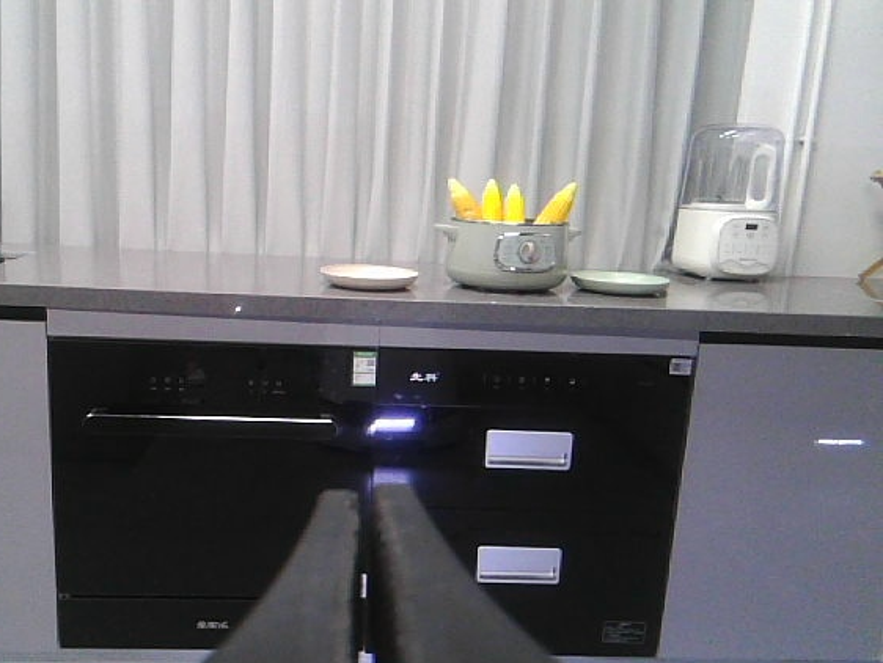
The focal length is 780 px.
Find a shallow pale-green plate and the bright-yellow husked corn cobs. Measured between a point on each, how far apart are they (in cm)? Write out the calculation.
Shallow pale-green plate: at (619, 285), depth ≈ 150.5 cm
Bright-yellow husked corn cobs: at (512, 203), depth ≈ 161.9 cm
Difference in the image plane ≈ 25.5 cm
Depth difference = 161.9 − 150.5 = 11.4 cm
Straight-line distance = √(difference in the image plane² + depth difference²) = √(25.5² + 11.4²) = 27.9 cm
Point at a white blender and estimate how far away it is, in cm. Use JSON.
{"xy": [725, 206], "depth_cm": 181.4}
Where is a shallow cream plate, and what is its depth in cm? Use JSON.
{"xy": [370, 278], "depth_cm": 142.3}
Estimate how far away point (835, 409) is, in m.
1.449
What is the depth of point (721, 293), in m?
1.623
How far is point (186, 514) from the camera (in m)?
1.428
